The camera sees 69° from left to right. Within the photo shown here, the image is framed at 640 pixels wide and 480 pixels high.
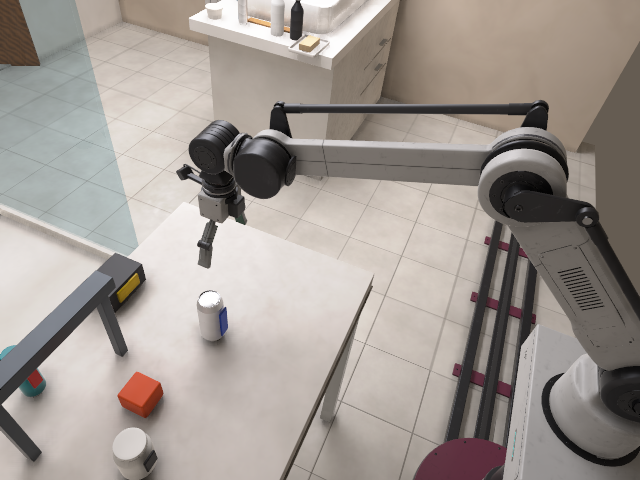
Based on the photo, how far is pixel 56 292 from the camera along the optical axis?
1976 millimetres

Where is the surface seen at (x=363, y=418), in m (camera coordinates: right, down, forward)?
(0.172, 0.705, 1.853)

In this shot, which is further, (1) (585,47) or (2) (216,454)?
(1) (585,47)

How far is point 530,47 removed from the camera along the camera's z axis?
307.3cm

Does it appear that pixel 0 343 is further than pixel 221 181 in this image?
Yes

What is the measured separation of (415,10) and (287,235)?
1879mm

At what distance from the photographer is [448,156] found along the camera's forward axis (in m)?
0.698

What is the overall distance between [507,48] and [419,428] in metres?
2.544

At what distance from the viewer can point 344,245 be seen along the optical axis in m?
2.515

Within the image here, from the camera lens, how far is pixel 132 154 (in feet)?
9.489

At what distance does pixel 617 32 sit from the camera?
2.836m

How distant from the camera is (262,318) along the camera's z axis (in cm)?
112.3

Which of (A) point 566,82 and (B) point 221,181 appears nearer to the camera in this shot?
(B) point 221,181

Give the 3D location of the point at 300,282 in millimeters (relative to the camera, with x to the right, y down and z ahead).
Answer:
(-50, 110, 1212)

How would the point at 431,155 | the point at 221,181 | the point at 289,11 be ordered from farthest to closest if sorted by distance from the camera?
the point at 289,11, the point at 221,181, the point at 431,155

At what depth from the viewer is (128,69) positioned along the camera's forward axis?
3.631 meters

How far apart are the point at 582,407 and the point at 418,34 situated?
3018 millimetres

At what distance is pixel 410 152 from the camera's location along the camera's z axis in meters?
0.718

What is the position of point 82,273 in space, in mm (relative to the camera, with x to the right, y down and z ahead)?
(-1043, 147, 2059)

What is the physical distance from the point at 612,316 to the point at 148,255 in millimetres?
1033

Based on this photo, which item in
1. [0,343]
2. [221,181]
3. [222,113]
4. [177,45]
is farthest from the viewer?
[177,45]

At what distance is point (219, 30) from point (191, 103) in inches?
42.60

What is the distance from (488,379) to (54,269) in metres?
1.941
